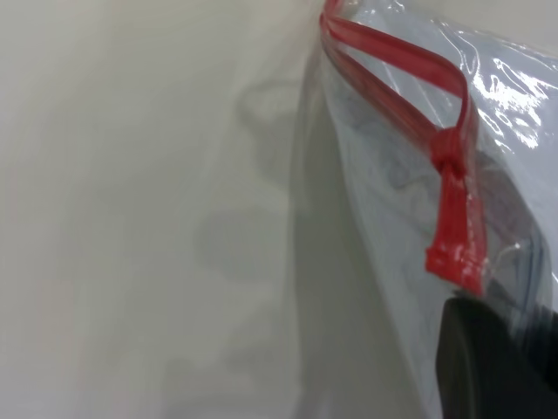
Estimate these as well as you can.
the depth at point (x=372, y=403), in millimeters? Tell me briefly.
The range from the camera to point (x=372, y=403) is 219 mm.
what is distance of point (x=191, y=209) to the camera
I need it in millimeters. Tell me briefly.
From the lens, point (x=191, y=209) is about 265 mm away.
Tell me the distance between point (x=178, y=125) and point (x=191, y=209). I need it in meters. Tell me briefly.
The straight-line distance between point (x=178, y=125) and point (x=191, y=209) is 0.058 m.
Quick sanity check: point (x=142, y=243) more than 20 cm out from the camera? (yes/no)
yes
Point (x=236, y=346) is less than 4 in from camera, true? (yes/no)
no
